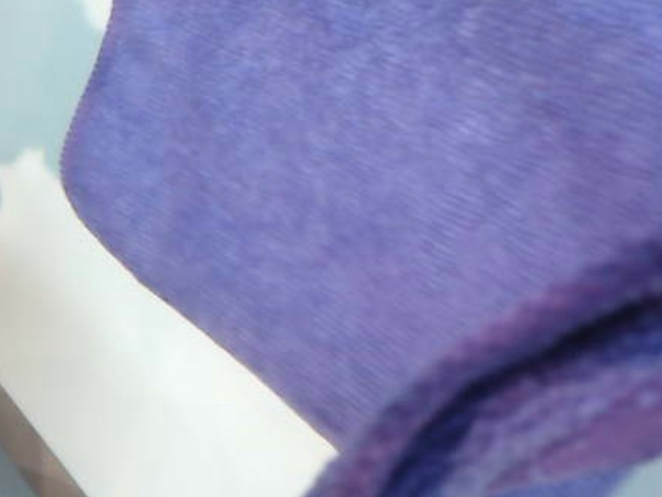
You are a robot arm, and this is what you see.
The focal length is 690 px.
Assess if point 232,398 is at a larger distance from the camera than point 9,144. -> No.
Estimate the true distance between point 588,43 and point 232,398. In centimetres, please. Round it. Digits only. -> 15
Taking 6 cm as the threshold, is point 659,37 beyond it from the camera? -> Yes.
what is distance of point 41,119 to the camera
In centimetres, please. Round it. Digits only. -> 30
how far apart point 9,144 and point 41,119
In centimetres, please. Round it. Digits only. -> 3
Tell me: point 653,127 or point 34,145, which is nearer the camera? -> point 653,127
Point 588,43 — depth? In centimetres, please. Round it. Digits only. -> 15
